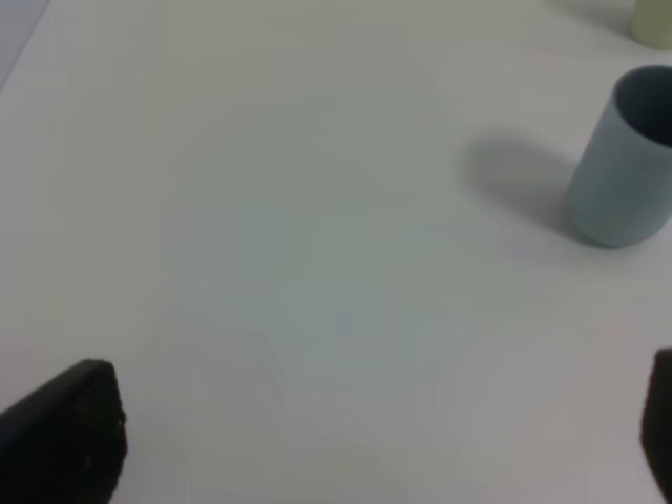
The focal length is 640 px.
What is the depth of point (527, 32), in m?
0.540
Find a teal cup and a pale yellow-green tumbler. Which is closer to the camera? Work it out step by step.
Teal cup: at (620, 194), depth ≈ 36.1 cm
Pale yellow-green tumbler: at (652, 21), depth ≈ 50.7 cm
Compare the depths: 36.1 < 50.7
Closer to the camera: teal cup
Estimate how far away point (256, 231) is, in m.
0.399
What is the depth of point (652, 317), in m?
0.366
